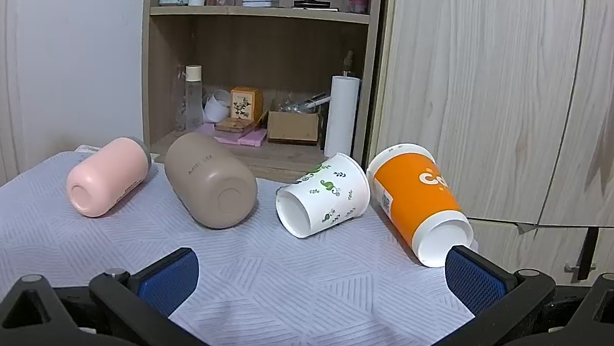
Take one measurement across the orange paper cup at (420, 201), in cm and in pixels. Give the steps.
Real size ~ 6.9 cm
Edge pixels: (393, 222), (446, 183)
Apparent size = sqrt((446 - 393)**2 + (222 - 183)**2) = 66 px
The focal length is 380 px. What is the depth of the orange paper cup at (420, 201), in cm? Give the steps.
Depth = focal length * real size / apparent size = 380 * 6.9 / 66 = 39.7 cm
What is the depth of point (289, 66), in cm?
100.9
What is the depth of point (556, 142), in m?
0.674
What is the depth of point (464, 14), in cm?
61.2
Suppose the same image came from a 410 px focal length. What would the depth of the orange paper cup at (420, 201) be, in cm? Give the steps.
Depth = focal length * real size / apparent size = 410 * 6.9 / 66 = 42.9 cm
